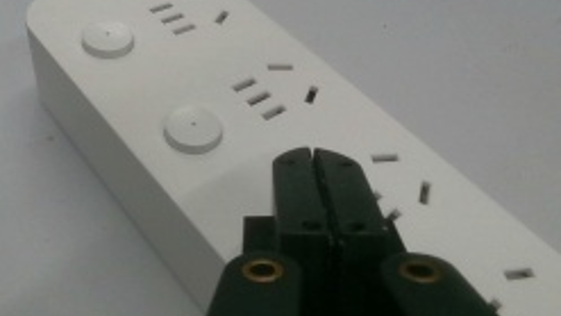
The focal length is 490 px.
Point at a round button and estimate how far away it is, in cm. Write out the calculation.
Position in the image: (191, 126)
Edge pixels: (164, 129), (221, 129)
Span in pixels = 221 - 164 = 57 px
Physical span ≈ 1.4 cm
Depth = focal length × physical span / span in pixels = 490 × 1.4 / 57 = 12.0 cm
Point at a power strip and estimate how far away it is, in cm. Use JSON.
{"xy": [185, 92], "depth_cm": 13.2}
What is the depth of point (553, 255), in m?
0.118
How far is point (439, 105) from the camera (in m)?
0.193
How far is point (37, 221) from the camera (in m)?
0.136
